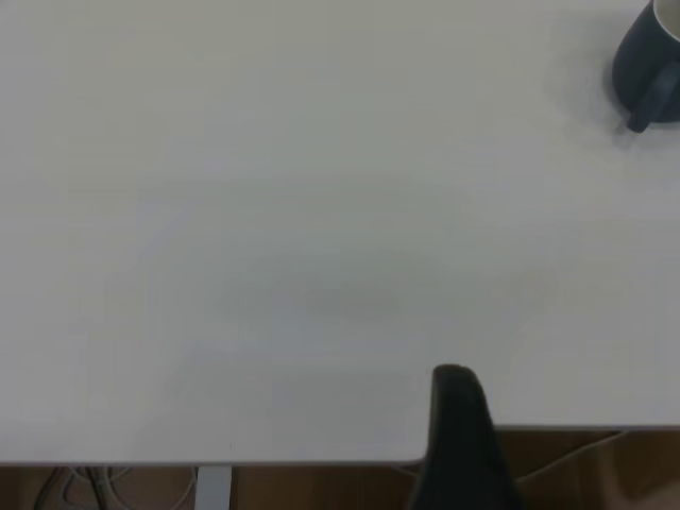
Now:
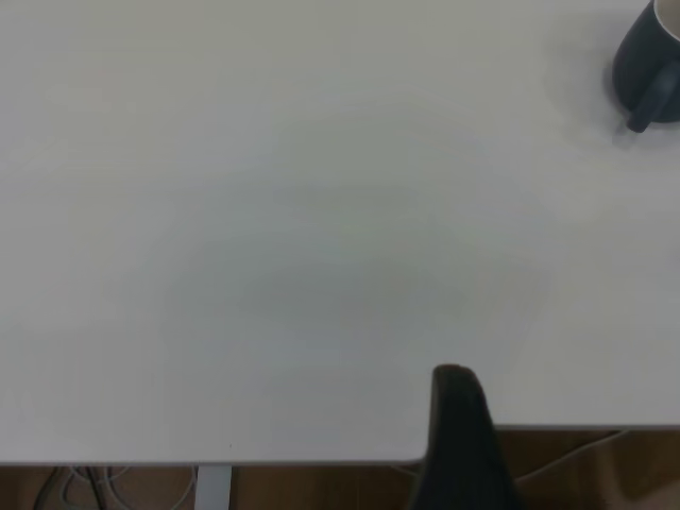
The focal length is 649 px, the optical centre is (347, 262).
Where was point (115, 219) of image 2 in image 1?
[114, 219]
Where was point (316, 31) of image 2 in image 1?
[315, 31]
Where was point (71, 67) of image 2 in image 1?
[71, 67]
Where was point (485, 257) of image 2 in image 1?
[484, 258]
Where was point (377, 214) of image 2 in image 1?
[377, 214]
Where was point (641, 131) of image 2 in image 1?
[640, 131]
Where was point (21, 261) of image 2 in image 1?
[21, 262]
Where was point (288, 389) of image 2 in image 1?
[287, 389]
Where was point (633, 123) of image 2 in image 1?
[633, 124]
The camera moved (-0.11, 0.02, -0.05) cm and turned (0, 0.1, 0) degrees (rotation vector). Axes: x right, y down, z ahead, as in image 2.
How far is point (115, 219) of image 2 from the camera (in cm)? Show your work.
Match in image 1: (114, 219)
Lens distortion: small
Without the rotation = (114, 219) rotated by (0, -0.1, 0) degrees = (113, 219)
Shift in x = 113 - 115 = -2 px, too small to triangulate
Estimated depth ≈ 52.9 cm
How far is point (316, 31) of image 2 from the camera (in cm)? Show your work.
Match in image 1: (315, 31)
Lens distortion: small
Without the rotation = (315, 31) rotated by (0, -0.1, 0) degrees = (314, 31)
Shift in x = 314 - 316 = -2 px, too small to triangulate
Estimated depth ≈ 61.1 cm
